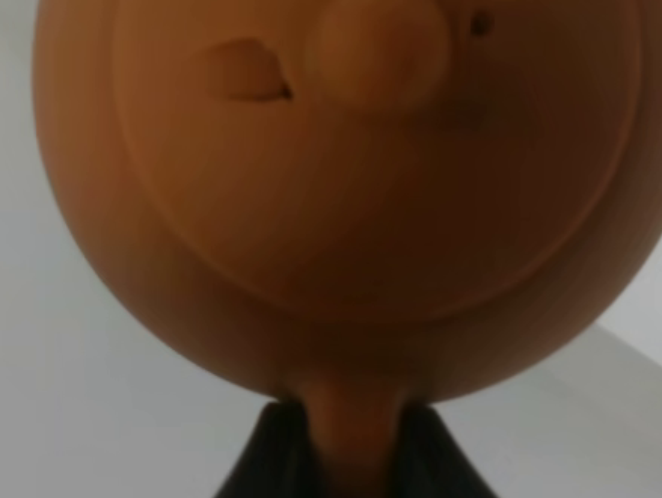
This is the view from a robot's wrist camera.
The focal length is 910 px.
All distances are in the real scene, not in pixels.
how far between the spot at 632,412 and the spot at 65,287
Roughly is fine. Write numbers in words.
twenty-six centimetres
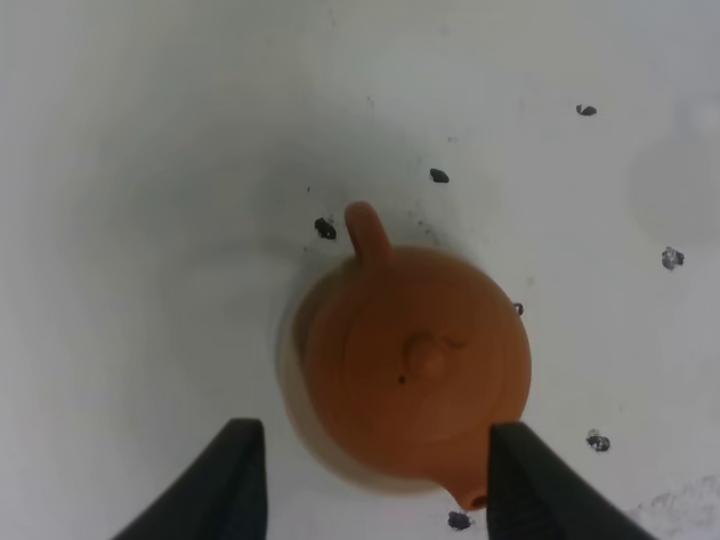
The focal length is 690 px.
how far between the spot at 90,425 and the spot at 380,274
Roughly is fine. Write numbers in words.
fifteen centimetres
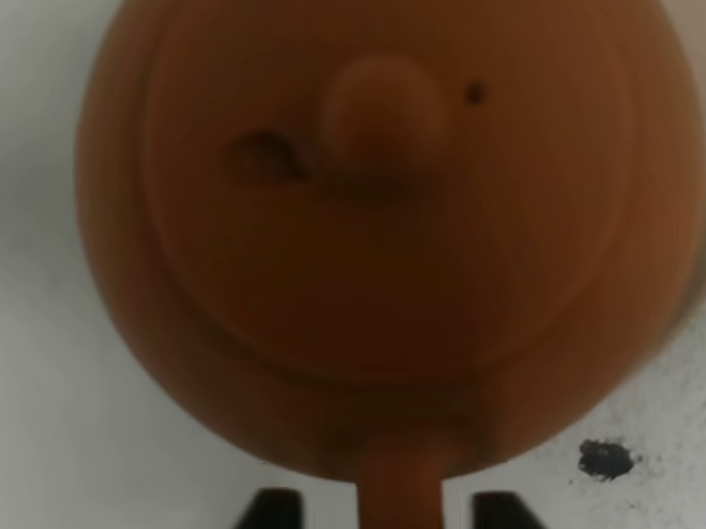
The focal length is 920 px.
how far between the spot at 603,442 and the spot at 52,306
Roughly is fine. Write numbers in words.
eleven centimetres
